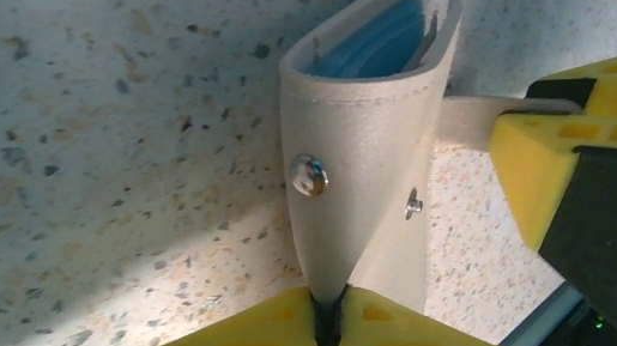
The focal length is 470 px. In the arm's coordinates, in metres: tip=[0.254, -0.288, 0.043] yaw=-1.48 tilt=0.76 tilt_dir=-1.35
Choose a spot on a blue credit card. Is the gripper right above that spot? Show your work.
Blue credit card: at (371, 48)
Going straight down, the gripper lands at: (238, 245)
Error right in the image ~ 0.032 m
Error up in the image ~ 0.046 m
Image right, in the arm's axes = (cos(yaw), sin(yaw)) = (cos(-1.48), sin(-1.48)) = (0.091, -0.996)
Image up, in the arm's axes = (-sin(yaw), cos(yaw)) = (0.996, 0.091)
Move = error right * image right + error up * image up = 0.032 * (0.091, -0.996) + 0.046 * (0.996, 0.091) = (0.049, -0.028) m
Target = tip + move = (0.254, -0.288) + (0.049, -0.028) = (0.303, -0.316) m
Distance to move = sqrt(0.049**2 + (-0.028)**2) = 0.056 m
Lined up (within 0.02 m)? 0.056 >= 0.02, so no
